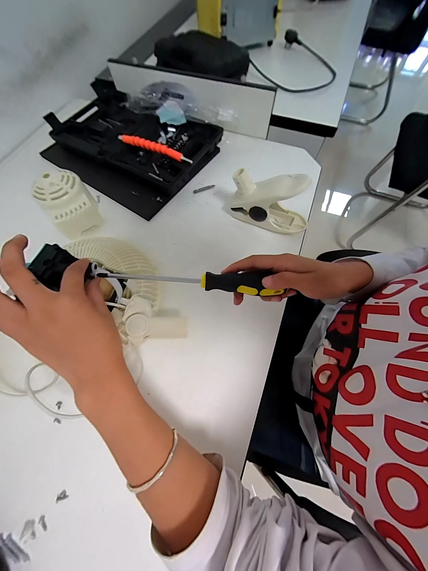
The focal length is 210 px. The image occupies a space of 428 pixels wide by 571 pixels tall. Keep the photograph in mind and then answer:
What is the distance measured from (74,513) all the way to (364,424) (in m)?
0.335

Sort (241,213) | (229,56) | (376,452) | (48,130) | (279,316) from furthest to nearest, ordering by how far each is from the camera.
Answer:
(229,56)
(48,130)
(241,213)
(279,316)
(376,452)

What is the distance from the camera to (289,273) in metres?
0.229

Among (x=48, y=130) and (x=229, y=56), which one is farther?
(x=229, y=56)

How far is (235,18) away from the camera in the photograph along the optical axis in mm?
573

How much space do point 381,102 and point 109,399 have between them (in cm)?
282.8

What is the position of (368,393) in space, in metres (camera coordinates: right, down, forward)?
(0.145, 0.102, 0.198)

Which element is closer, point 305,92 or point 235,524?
point 235,524

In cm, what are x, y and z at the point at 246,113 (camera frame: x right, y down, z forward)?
(7.2, -38.5, 47.1)

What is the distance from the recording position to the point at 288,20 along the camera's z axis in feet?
2.885

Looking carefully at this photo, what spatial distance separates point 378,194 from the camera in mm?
1336

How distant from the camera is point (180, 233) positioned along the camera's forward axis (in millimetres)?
406

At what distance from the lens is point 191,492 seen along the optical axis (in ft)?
0.616

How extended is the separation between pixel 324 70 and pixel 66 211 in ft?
2.946

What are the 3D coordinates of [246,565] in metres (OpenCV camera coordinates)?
(0.023, 0.199, 0.150)

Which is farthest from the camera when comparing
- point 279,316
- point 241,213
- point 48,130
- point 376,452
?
point 48,130

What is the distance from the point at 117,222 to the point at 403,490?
503 mm

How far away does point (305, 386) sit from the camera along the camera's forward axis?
0.396 m

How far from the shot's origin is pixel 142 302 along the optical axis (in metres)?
0.286

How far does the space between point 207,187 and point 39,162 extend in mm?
393

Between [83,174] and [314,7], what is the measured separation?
116.9cm

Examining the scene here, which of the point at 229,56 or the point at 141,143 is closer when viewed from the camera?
the point at 141,143

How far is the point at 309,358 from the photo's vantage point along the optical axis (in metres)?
0.413
